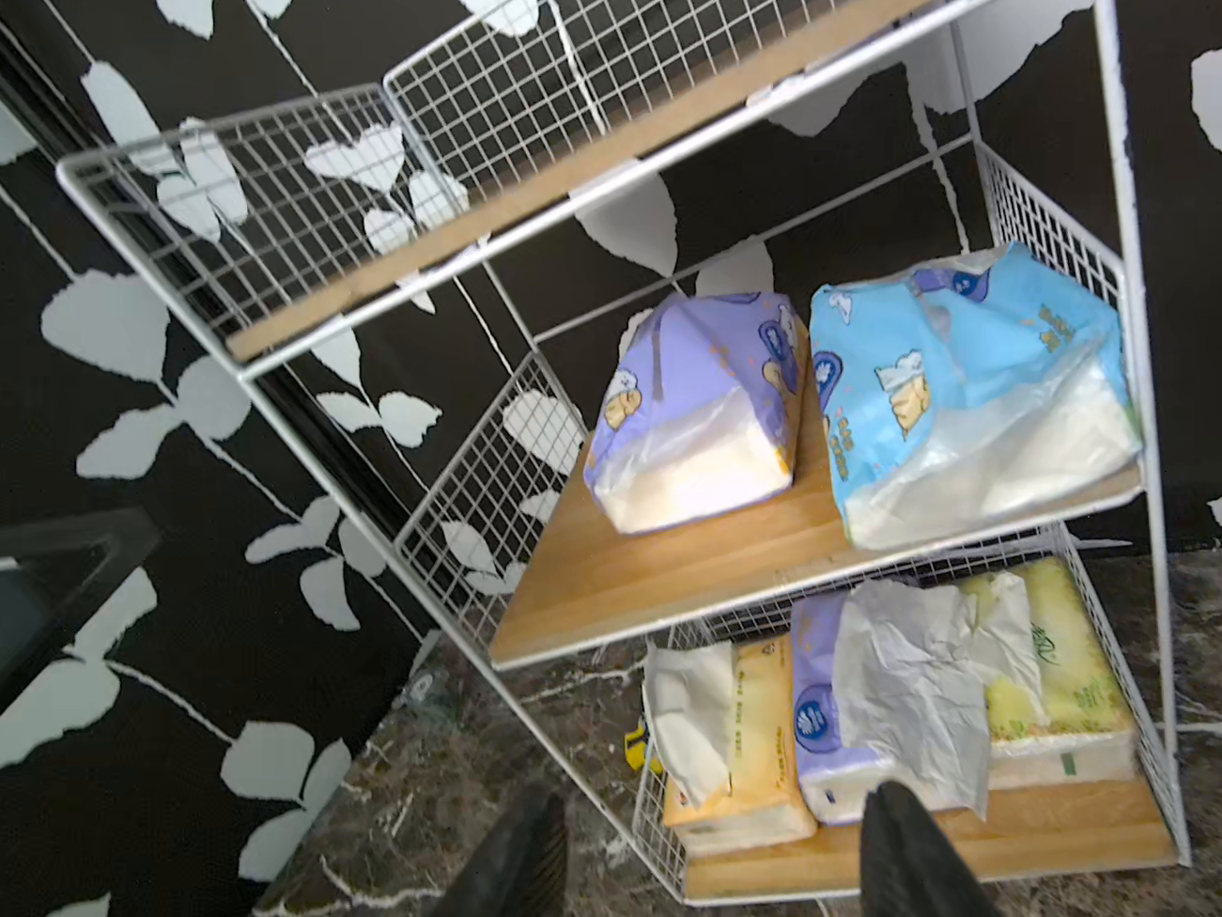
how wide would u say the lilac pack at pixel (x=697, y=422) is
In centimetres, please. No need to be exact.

Best guess: 10cm.

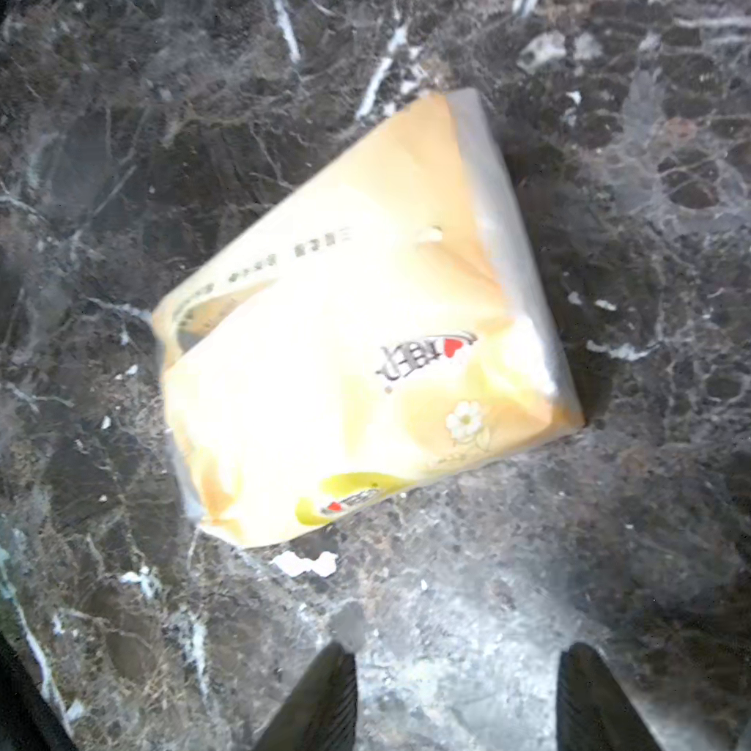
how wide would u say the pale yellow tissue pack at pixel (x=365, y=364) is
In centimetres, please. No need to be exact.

Best guess: 8cm.

